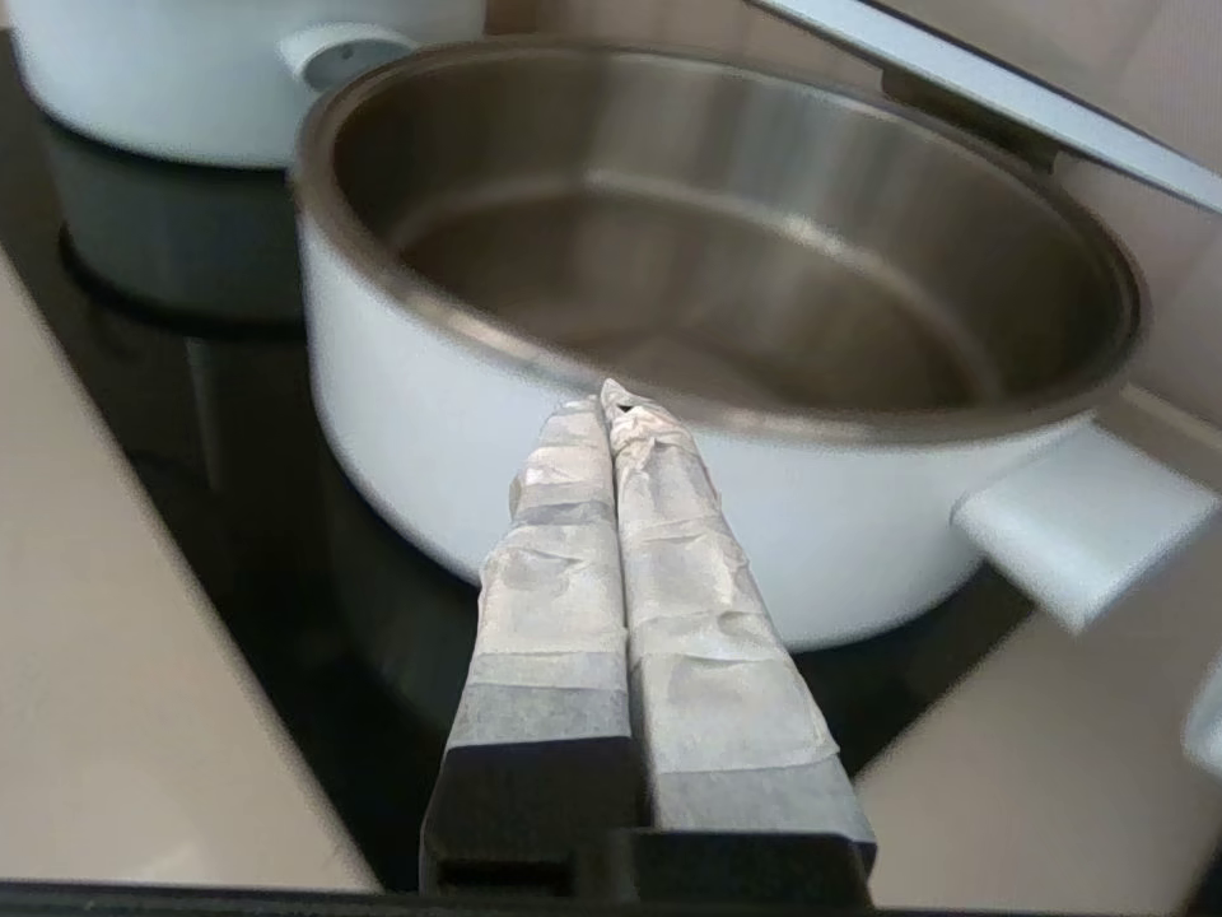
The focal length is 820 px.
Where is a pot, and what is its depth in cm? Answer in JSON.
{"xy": [671, 220], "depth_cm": 47.1}
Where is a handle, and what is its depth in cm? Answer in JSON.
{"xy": [1090, 513], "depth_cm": 23.9}
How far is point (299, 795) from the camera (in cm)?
24.4
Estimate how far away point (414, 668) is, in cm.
27.5
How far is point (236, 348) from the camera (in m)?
0.391
